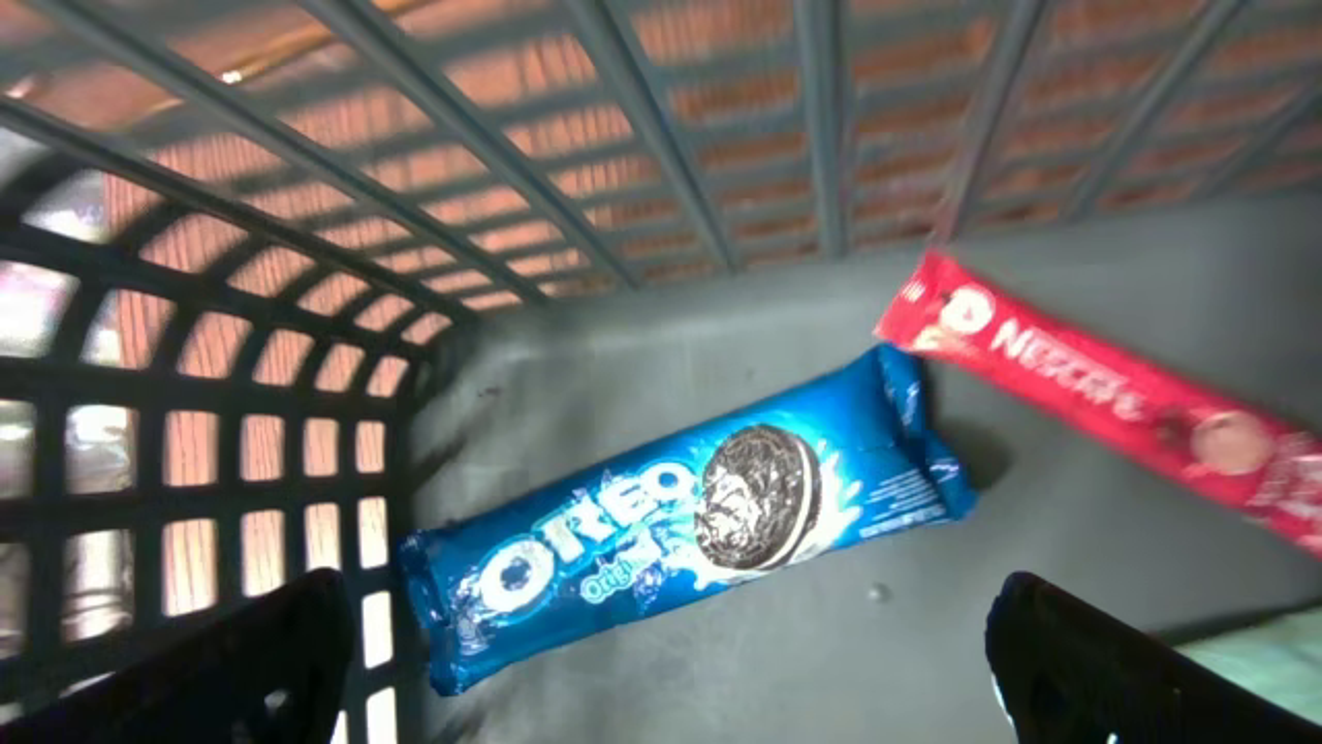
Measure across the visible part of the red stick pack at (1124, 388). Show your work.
Physical size ≈ 2.8 cm
Edge pixels: (1099, 439), (1139, 360)
Size in pixels = sqrt((1139 - 1099)^2 + (439 - 360)^2) = 89 px
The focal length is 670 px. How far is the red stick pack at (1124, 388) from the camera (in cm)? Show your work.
Distance = focal length * physical size / size in pixels = 670 * 2.8 / 89 = 21.1 cm
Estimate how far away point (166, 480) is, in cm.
18.4
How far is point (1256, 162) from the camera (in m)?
0.180
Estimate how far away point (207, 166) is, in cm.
14.3
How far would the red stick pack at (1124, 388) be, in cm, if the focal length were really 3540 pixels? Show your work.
Distance = focal length * physical size / size in pixels = 3540 * 2.8 / 89 = 111.4 cm
